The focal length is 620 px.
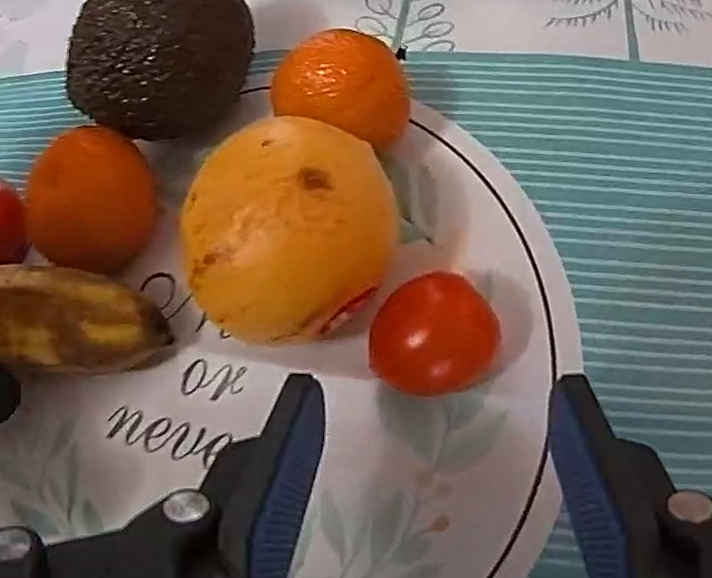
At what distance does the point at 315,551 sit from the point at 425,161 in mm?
113

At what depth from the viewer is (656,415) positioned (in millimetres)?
133

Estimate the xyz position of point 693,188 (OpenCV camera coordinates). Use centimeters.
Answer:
(9.3, -2.7, 15.0)

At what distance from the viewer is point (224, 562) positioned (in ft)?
0.241

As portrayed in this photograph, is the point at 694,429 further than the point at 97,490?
No

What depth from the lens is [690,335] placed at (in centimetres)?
13.7

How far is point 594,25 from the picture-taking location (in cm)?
18.0

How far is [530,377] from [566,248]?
0.036 meters

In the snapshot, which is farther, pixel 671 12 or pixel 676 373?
pixel 671 12

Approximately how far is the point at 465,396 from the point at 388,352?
0.083 ft

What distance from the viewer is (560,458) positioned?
10.9 cm

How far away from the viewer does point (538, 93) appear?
17.5cm

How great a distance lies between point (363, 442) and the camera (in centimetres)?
15.1

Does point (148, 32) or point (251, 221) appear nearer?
point (251, 221)

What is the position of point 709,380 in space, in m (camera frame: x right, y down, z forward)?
(0.086, 0.024, 0.132)

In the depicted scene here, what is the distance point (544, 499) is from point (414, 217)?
0.084 m

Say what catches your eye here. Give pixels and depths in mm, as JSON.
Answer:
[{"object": "avocado", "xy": [160, 44], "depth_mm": 162}, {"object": "yellow fruit", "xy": [289, 232], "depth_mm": 125}, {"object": "red tomato", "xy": [434, 333], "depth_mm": 133}]

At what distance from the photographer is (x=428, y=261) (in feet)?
0.540
